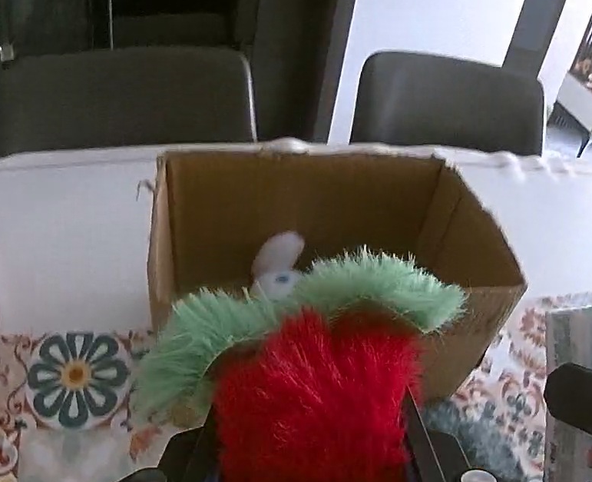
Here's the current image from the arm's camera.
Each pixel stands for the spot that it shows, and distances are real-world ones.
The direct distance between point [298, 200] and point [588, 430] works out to 29.4 cm.
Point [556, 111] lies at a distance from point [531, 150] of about 228.7 cm.
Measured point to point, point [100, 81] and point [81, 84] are 2.7 cm apart.
